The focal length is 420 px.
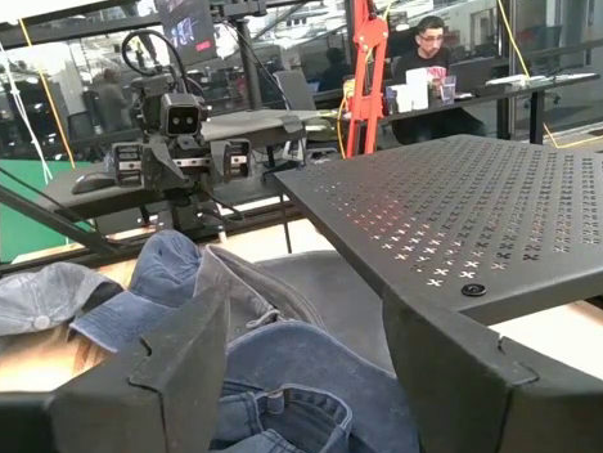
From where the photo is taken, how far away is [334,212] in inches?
11.92

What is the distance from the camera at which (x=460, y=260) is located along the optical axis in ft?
0.679

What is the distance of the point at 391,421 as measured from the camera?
11.54 inches

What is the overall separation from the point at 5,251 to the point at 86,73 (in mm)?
1565

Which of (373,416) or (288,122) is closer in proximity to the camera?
(373,416)

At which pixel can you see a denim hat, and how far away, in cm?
[284,381], 32.1 cm

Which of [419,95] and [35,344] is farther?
[419,95]

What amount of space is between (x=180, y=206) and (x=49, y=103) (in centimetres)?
317.6

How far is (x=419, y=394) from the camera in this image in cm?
8.8

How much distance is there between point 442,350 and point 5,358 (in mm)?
549

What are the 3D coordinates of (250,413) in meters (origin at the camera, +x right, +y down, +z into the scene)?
(-0.036, 0.128, 0.282)

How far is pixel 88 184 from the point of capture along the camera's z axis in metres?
1.000

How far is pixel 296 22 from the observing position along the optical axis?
3.240 m

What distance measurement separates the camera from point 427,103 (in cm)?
246.7

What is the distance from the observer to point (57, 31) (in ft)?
9.894

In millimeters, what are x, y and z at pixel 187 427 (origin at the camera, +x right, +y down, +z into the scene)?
(-20, 34, 70)

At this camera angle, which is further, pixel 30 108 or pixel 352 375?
pixel 30 108

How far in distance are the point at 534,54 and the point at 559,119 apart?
0.877 metres
